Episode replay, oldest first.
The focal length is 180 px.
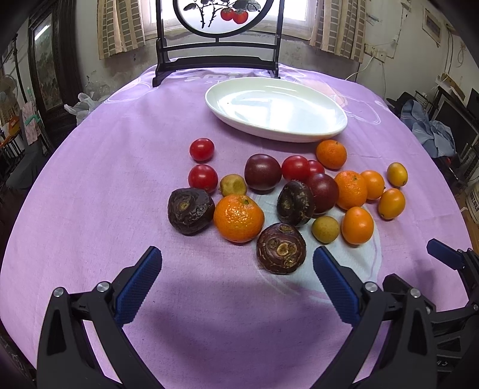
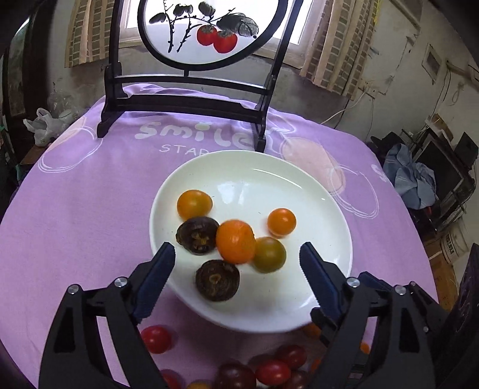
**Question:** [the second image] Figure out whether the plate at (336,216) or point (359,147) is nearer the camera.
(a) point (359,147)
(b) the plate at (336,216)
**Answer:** b

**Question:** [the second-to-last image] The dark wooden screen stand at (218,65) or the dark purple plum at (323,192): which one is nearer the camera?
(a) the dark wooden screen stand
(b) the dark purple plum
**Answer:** b

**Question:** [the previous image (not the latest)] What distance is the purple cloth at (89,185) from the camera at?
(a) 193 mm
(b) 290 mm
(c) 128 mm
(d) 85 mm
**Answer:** a

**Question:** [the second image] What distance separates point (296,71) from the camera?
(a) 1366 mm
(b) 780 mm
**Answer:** b

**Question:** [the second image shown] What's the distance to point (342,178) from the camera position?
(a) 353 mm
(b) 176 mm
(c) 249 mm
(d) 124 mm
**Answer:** a

